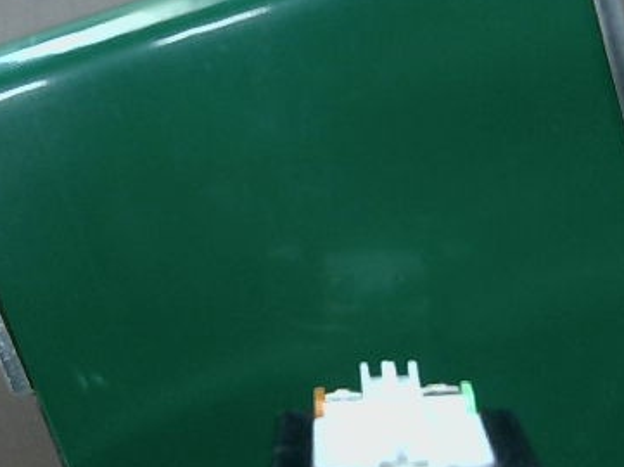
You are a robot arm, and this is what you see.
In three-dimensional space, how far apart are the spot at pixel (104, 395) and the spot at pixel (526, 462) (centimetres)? It comes to 10.4 centimetres.
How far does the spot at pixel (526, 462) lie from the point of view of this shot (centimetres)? The camera is 13.7 centimetres from the spot at pixel (526, 462).
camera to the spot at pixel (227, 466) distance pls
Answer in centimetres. The camera is 20.1 centimetres from the spot at pixel (227, 466).
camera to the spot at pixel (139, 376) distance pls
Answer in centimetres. Its depth is about 19.5 centimetres.
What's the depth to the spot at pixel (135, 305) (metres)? 0.191 metres or so.
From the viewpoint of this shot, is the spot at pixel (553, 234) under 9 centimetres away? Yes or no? no
